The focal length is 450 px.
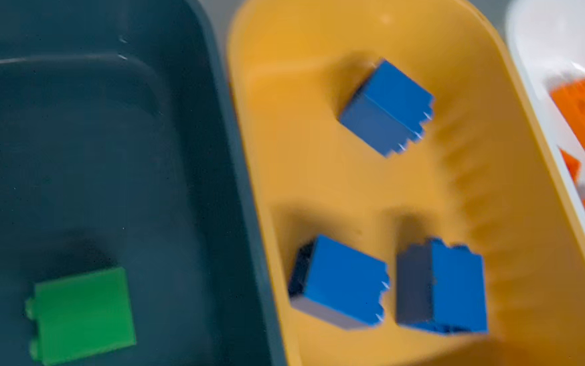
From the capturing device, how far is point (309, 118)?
291mm

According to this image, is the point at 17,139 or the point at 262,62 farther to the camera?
the point at 262,62

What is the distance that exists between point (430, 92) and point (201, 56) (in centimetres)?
14.5

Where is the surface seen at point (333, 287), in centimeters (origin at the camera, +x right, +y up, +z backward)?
(1.8, -4.8, -23.0)

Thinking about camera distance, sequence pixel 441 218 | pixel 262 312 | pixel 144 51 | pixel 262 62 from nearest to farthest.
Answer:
pixel 262 312 → pixel 144 51 → pixel 262 62 → pixel 441 218

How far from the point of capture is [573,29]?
34.9 centimetres

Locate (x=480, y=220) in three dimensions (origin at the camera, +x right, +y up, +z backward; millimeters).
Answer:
(109, -21, -294)

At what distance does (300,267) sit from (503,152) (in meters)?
0.129

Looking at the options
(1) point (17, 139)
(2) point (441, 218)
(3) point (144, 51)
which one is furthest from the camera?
(2) point (441, 218)

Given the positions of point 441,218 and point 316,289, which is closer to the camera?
point 316,289

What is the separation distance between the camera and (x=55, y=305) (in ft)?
0.593

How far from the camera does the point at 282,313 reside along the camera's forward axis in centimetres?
18.3

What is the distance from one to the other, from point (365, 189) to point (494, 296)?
0.304 ft

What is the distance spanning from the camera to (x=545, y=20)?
13.50 inches

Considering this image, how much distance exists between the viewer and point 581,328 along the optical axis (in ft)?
0.814

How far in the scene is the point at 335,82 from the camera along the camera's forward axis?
12.02 inches

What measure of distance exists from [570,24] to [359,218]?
0.204 m

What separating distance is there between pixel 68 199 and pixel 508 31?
26.1 centimetres

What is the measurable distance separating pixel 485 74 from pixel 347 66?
0.081 meters

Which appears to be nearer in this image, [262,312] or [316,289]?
[262,312]

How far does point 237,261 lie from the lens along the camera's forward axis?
200 mm

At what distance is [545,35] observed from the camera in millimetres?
357

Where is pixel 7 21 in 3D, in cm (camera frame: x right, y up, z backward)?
(-15.1, 8.0, -21.4)
